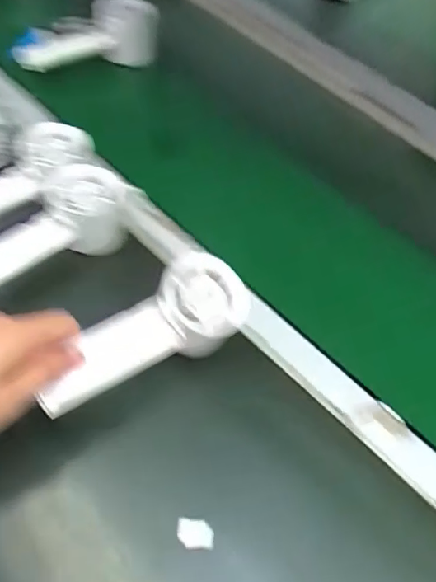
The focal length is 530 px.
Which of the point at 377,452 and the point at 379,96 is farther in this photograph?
the point at 379,96

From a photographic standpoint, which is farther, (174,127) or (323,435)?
(174,127)

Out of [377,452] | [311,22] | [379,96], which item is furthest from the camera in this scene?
[311,22]

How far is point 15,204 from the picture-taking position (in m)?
0.473

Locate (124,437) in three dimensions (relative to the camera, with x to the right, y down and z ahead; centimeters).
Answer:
(-7.6, 11.9, 42.2)

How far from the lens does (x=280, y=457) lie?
1.394ft

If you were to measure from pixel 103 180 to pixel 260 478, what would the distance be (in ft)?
0.948

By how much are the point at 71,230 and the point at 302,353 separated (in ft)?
0.728

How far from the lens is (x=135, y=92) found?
681 millimetres

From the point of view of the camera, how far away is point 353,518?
0.421m

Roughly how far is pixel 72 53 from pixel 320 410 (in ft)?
1.653

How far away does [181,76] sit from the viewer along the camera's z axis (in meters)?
0.709

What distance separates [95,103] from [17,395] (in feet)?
1.477

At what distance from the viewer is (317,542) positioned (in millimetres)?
427

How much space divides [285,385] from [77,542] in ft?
0.708

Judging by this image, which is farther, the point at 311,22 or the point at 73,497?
the point at 311,22

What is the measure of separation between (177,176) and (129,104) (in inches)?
6.70

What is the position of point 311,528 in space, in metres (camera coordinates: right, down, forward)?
(0.077, 0.197, 0.428)

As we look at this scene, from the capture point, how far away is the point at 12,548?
1.354ft

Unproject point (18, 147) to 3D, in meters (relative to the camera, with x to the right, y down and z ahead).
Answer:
(-0.185, -0.133, 0.496)

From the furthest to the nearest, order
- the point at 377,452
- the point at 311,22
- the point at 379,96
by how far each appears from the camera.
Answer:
the point at 311,22 → the point at 379,96 → the point at 377,452

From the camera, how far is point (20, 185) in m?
0.484

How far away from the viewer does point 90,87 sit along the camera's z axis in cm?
64.3
